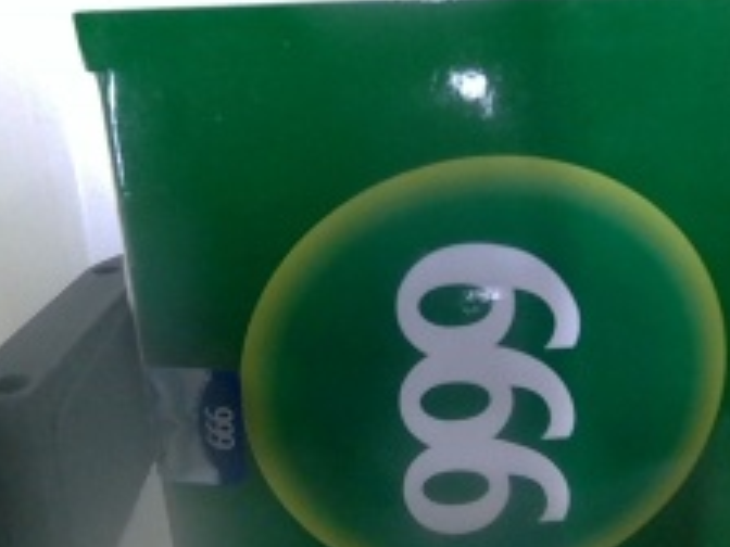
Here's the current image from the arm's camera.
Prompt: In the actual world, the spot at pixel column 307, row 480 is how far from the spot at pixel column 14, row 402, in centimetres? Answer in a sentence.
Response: As the crow flies, the spot at pixel column 307, row 480 to the spot at pixel column 14, row 402 is 3.2 centimetres.

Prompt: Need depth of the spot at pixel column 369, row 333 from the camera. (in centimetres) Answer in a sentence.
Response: Along the camera's viewing axis, the spot at pixel column 369, row 333 is 7.5 centimetres out.

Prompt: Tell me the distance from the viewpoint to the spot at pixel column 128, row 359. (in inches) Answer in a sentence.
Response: Along the camera's viewing axis, the spot at pixel column 128, row 359 is 3.2 inches out.

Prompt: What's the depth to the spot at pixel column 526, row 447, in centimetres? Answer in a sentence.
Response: The spot at pixel column 526, row 447 appears at a camera distance of 7.9 centimetres.

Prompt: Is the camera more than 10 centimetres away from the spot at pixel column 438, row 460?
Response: no

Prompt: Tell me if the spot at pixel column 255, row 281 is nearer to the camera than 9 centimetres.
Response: yes

